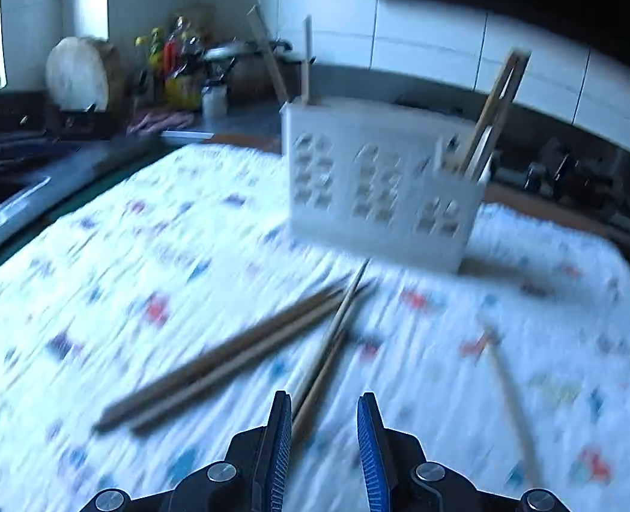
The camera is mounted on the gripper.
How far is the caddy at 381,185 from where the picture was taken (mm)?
Its depth is about 331 mm.

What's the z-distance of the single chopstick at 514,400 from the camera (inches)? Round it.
Roughly 9 in.

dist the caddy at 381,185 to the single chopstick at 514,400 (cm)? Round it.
I get 22 cm.

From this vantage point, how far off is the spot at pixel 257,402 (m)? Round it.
Roughly 0.23 m from the viewpoint.

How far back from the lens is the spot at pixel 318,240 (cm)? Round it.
39 cm.

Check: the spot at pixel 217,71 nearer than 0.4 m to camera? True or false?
False.

